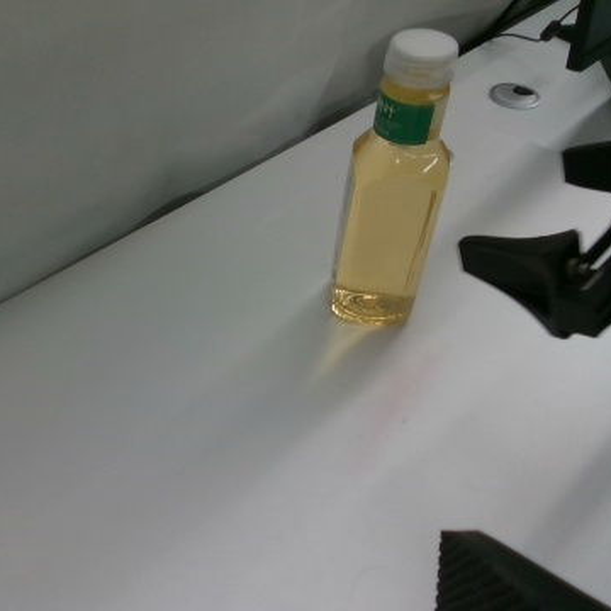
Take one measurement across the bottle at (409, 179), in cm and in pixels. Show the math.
Physical size ≈ 5.7 cm
Edge pixels: (349, 169), (445, 185)
Size in the image = √((445 - 349)² + (185 - 169)²) = 97 px
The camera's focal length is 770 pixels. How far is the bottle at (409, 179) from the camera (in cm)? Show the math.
Distance from the camera = focal length × physical size / size in the image = 770 × 5.7 / 97 = 45.2 cm
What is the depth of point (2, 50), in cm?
44.9
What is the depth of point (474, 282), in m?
0.526
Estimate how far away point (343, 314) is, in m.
0.511
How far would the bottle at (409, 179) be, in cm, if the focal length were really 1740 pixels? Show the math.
Distance from the camera = focal length × physical size / size in the image = 1740 × 5.7 / 97 = 102.2 cm
